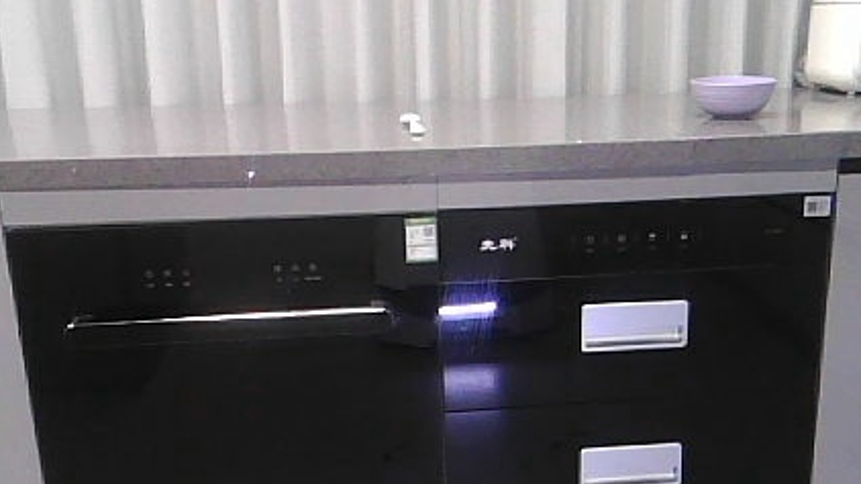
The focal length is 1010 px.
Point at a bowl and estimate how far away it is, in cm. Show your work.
Position in the image: (725, 94)
Endpoints: (694, 97), (770, 97)
Size in pixels = 770 - 694 = 76 px
Actual size ~ 11.3 cm
Depth = focal length * actual size / size in pixels = 1010 * 11.3 / 76 = 150.2 cm
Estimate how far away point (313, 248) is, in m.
1.407
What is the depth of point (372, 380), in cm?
147.6
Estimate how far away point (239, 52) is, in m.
1.937
